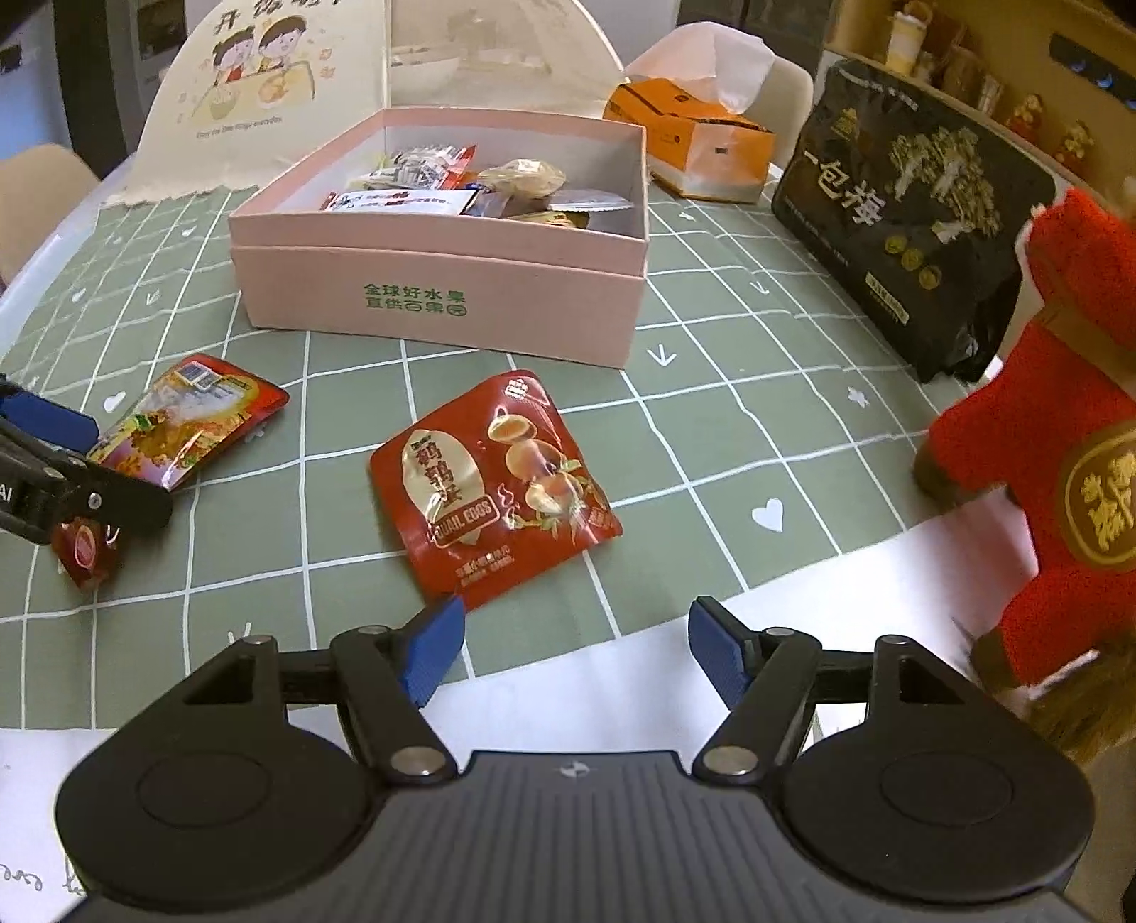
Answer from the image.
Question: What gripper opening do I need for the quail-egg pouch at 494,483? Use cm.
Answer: I'd estimate 7.0 cm.

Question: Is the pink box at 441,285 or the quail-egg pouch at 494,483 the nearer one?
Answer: The quail-egg pouch is nearer the lens.

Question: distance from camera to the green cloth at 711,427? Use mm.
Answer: It's about 222 mm away.

